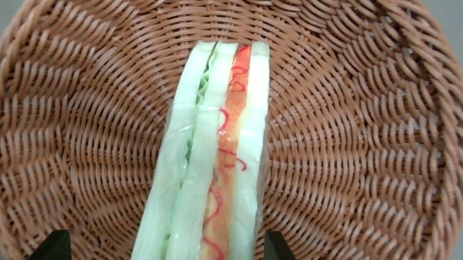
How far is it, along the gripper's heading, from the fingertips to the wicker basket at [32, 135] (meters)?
About 0.073m along the axis.
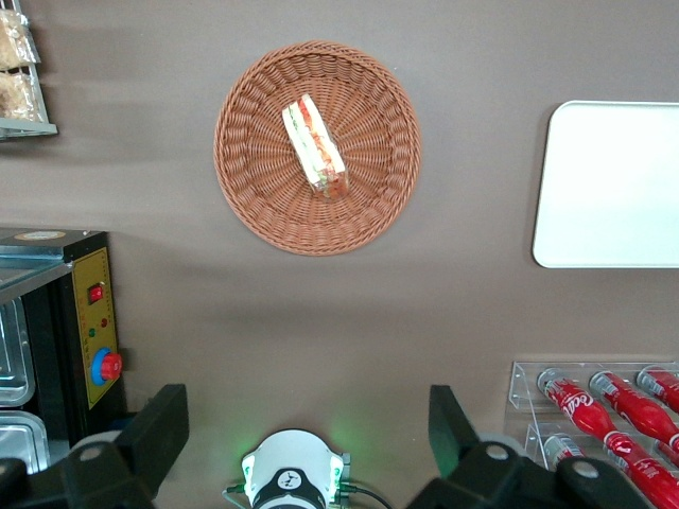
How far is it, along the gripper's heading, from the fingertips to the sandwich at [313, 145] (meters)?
About 0.403m along the axis.
